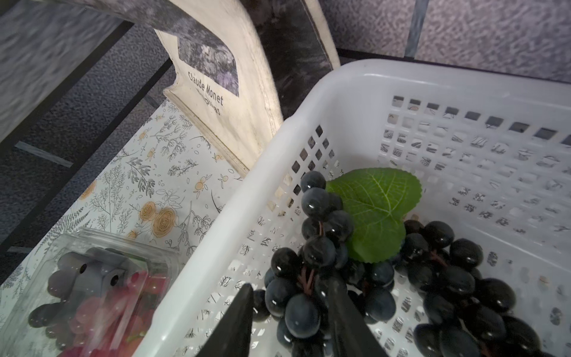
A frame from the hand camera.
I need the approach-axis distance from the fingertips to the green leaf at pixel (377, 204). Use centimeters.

The green leaf at pixel (377, 204): 5.4 centimeters.

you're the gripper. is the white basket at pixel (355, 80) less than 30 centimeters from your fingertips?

yep

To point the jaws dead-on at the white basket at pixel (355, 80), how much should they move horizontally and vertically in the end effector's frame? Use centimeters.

In the gripper's frame, pointing the fingers straight at the white basket at pixel (355, 80) calls for a shift of 4.6 centimeters to the right and 8.3 centimeters up.

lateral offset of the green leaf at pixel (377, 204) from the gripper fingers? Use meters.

0.061 meters to the right to line up with the green leaf at pixel (377, 204).

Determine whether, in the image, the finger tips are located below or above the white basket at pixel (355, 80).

In the image, the finger tips are below the white basket at pixel (355, 80).

